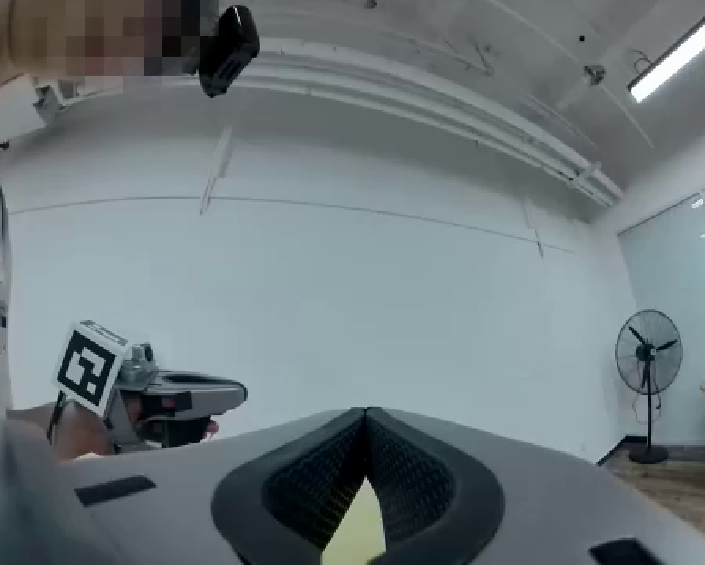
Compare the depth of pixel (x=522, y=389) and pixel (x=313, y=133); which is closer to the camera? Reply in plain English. Pixel (x=522, y=389) is nearer the lens.
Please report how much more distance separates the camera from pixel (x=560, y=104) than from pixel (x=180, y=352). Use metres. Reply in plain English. That's about 0.58 meters.
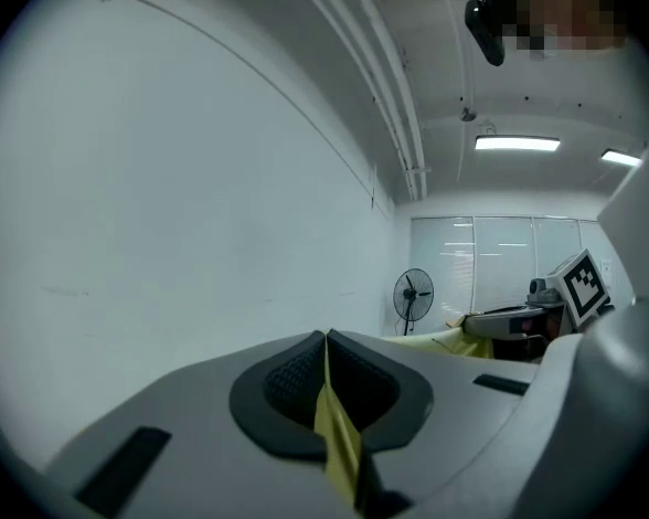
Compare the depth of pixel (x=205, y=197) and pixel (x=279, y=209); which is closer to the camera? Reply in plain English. Pixel (x=205, y=197) is nearer the lens.
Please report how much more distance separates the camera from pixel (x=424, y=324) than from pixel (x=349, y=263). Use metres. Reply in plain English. That's about 0.95 meters.
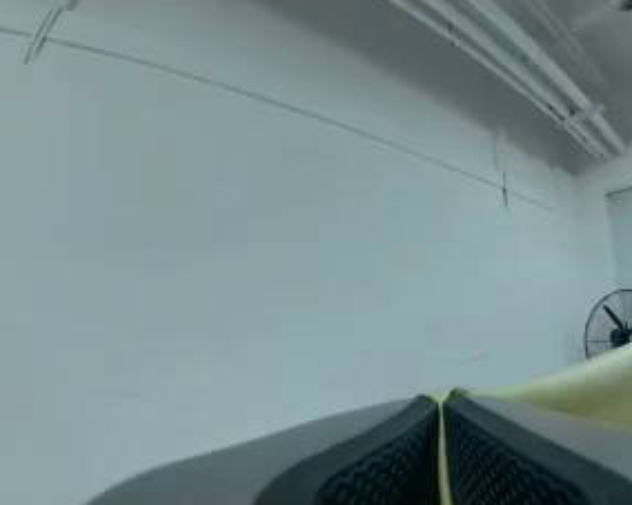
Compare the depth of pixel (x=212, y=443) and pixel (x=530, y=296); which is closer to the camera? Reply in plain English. Pixel (x=212, y=443) is nearer the lens.
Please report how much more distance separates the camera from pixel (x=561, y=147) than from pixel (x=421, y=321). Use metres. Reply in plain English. That's about 1.00 meters.
